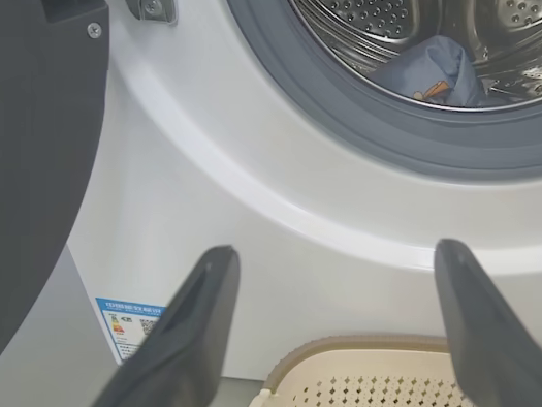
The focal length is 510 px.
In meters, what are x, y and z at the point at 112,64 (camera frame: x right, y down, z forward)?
(-0.091, -0.081, 0.307)

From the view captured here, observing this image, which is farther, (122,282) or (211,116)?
(122,282)

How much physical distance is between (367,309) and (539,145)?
0.633 feet

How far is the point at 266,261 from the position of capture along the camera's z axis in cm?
39.8

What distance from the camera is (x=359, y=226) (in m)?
0.378

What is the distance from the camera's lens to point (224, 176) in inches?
13.86

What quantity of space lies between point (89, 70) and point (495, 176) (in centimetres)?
25.5

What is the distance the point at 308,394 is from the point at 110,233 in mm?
211

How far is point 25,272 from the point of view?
0.272 meters

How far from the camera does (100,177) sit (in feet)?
1.208

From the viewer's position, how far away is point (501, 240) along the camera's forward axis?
1.207 feet

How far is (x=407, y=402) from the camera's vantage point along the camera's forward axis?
0.467 m

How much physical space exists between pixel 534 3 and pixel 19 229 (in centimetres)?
55.5

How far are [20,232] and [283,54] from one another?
16.2cm

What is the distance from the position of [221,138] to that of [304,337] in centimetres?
21.0

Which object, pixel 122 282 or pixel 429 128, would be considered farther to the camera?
pixel 122 282

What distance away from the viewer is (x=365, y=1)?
0.572 metres

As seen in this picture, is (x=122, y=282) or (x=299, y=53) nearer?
(x=299, y=53)

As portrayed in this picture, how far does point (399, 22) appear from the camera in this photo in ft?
1.904

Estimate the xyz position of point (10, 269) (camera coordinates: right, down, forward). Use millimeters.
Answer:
(-121, 30, 262)

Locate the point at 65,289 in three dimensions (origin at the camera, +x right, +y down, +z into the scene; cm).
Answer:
(-23.7, 9.9, 64.8)
